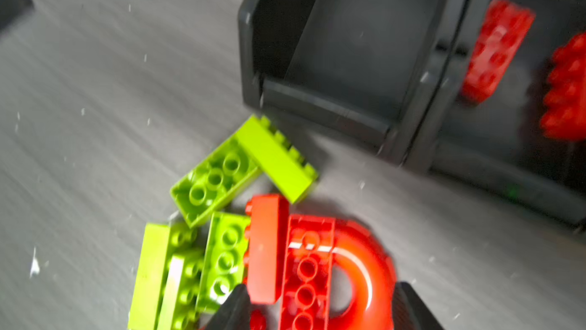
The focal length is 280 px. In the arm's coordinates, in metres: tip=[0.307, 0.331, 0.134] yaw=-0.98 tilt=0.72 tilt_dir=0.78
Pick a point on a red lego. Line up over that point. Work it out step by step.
Red lego: at (583, 77)
Where the gripper would land: (347, 250)
Offset right in the picture ≈ 0.153 m
Offset up in the picture ≈ 0.101 m
Picture right, in the arm's axes = (cos(yaw), sin(yaw)) = (cos(-0.98), sin(-0.98)) = (0.557, -0.830)
Picture up, in the arm's axes = (-sin(yaw), cos(yaw)) = (0.830, 0.557)
Move = offset right * picture right + offset up * picture up = 0.153 * (0.557, -0.830) + 0.101 * (0.830, 0.557) = (0.169, -0.071) m
Goal = tip + move = (0.307, 0.331) + (0.169, -0.071) = (0.476, 0.260) m
Distance to move = sqrt(0.169^2 + (-0.071)^2) = 0.183 m
Lined up before moving (within 0.02 m)? 0.183 >= 0.02, so no
